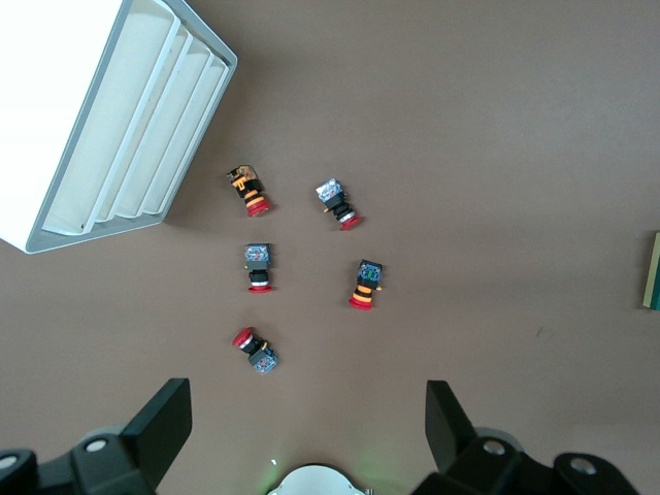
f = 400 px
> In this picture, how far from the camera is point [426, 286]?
0.659 metres.
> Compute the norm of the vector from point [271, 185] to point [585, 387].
0.632 metres.
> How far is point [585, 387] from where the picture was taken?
0.681 metres.
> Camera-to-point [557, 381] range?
0.681 metres.
